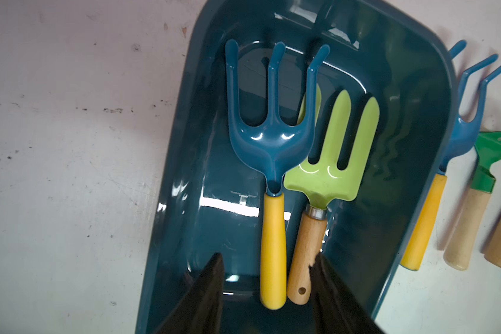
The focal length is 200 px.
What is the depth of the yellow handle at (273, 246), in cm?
17.3
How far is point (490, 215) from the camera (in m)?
0.26
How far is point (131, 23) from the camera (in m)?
0.14
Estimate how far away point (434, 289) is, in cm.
26.8
